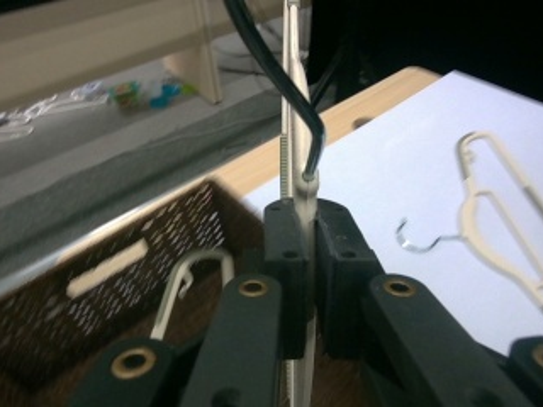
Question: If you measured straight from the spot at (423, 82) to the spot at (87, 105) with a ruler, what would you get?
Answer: 6.1 ft.

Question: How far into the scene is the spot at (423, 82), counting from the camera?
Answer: 2.5 ft.

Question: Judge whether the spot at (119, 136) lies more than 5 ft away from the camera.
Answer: Yes.

